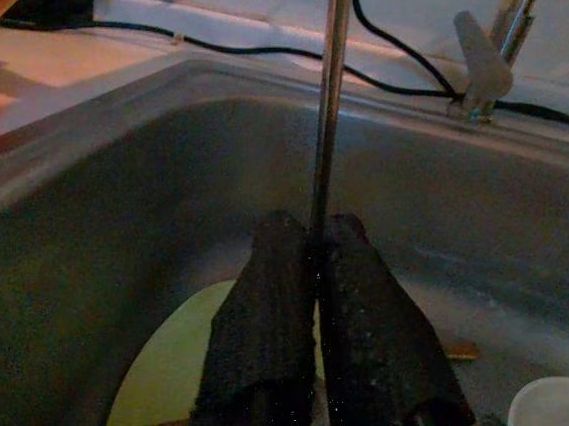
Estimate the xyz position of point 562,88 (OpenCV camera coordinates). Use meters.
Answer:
(0.269, -0.121, 0.386)

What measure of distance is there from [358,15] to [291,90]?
81 millimetres

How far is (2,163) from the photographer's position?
17.0 cm

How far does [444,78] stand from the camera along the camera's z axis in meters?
0.38

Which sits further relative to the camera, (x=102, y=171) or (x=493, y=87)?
(x=493, y=87)

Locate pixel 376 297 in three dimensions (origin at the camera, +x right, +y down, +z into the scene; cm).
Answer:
(1.5, 1.4, 6.7)

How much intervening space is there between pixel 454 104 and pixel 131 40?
313 mm

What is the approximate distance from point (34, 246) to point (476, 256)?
0.35m

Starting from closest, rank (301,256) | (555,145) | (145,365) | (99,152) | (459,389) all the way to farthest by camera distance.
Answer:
(459,389) < (301,256) < (99,152) < (145,365) < (555,145)

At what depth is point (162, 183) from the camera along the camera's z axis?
0.896 ft

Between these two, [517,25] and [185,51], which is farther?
[185,51]

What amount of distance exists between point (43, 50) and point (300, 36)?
0.756 feet

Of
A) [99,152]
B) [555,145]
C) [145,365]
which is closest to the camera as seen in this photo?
[99,152]

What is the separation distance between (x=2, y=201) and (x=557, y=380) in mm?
381

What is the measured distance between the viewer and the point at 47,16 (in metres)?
0.39

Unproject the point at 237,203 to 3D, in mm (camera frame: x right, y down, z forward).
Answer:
(-42, -8, 358)

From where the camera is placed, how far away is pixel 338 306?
0.07m

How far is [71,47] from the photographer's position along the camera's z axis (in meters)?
0.34

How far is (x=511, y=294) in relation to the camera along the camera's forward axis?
1.269 feet

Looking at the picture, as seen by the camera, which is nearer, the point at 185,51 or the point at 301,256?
the point at 301,256

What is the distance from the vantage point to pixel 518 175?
0.34 meters

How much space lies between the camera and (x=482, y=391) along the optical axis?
33.1 centimetres
